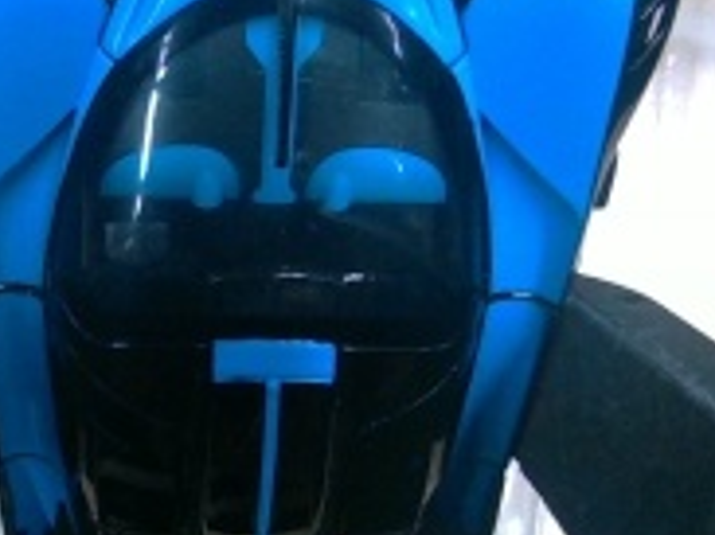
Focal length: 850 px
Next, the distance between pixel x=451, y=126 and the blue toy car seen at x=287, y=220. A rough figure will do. around 17 mm
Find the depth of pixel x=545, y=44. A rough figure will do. around 83 mm
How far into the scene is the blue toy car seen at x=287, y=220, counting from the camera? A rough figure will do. around 81 mm
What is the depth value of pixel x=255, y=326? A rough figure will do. around 81 mm
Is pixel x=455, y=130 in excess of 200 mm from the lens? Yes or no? no
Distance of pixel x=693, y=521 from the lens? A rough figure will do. around 79 mm
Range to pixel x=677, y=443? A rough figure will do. around 81 mm
